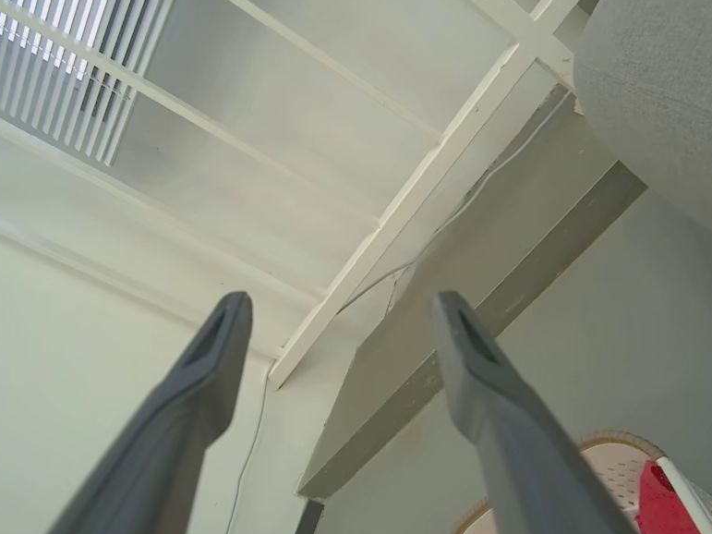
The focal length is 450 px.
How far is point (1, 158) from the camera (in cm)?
94.2
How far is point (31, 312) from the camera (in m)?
0.931
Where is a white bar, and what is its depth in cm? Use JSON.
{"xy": [517, 59], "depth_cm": 71.0}
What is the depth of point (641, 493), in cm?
40.6
